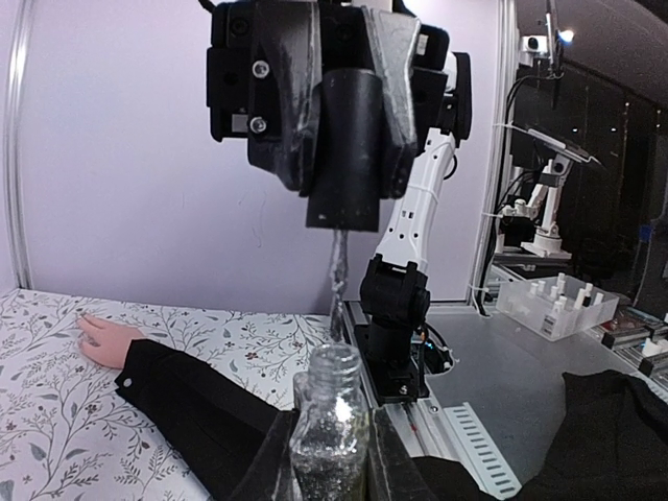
**Checking: how far is the spot at pixel (601, 272) from my camera right now in centimetres? Format: JSON**
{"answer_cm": 295.2}

**Give me the difference in range between the spot at pixel (184, 33) and the spot at pixel (140, 354), the first being farther. (in centimetres) Format: JSON**
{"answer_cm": 16.6}

**How far from the camera would you say the spot at pixel (474, 385) is in centimetres? Format: JSON**
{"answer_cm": 43.9}

**In this picture, how far from the camera is the spot at pixel (576, 130) in centimetres? Format: JSON**
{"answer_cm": 305.5}

**depth of the spot at pixel (115, 336)
(in centimetres) Format: JSON**
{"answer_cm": 42.3}

**Under 90 centimeters from the camera, the spot at pixel (421, 295)? Format: JSON**
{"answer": true}

**Distance, the spot at pixel (474, 385) to the spot at pixel (601, 272) in centimetres? Format: JSON**
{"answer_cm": 363.1}

